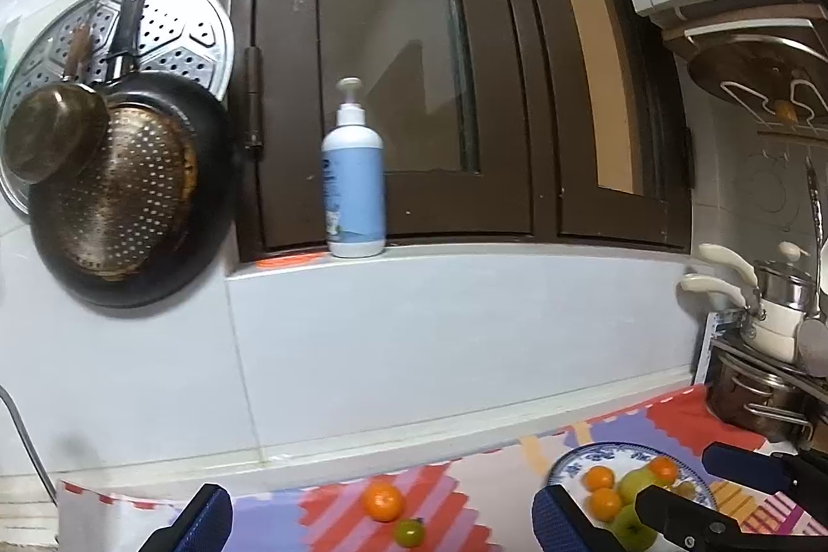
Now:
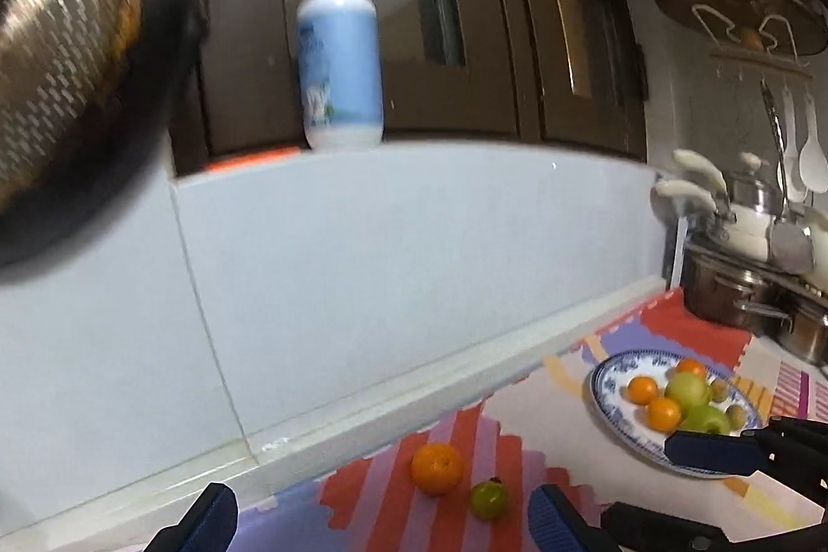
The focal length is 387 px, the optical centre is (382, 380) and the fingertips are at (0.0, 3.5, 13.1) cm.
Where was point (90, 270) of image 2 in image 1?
[172, 322]
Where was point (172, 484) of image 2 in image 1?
[202, 466]
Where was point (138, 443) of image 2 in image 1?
[186, 434]
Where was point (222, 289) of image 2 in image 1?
[255, 350]
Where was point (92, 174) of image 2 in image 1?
[175, 267]
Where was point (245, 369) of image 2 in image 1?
[266, 404]
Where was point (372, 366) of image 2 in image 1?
[365, 417]
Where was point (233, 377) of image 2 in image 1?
[257, 407]
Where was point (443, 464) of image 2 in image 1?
[384, 501]
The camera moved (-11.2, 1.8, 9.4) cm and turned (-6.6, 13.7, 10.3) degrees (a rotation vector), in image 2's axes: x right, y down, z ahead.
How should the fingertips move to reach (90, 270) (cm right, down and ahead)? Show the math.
In image 1: (172, 322)
Lens distortion: too large to triangulate
Estimated depth: about 17.1 cm
Right of the camera: about -17.0 cm
Down from the camera: about -6.4 cm
Offset = (right, down, depth) - fingertips = (-17.0, -6.4, 17.1) - (0.0, 3.5, 13.1) = (-17.0, -9.9, 4.0) cm
Between the fingers? no
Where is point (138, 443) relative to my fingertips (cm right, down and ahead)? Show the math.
In image 1: (186, 434)
Lens distortion: too large to triangulate
Estimated depth: about 23.1 cm
Right of the camera: about -17.2 cm
Down from the camera: about 4.5 cm
Offset = (right, down, depth) - fingertips = (-17.2, 4.5, 23.1) - (0.0, 3.5, 13.1) = (-17.2, 1.0, 10.0) cm
Between the fingers? no
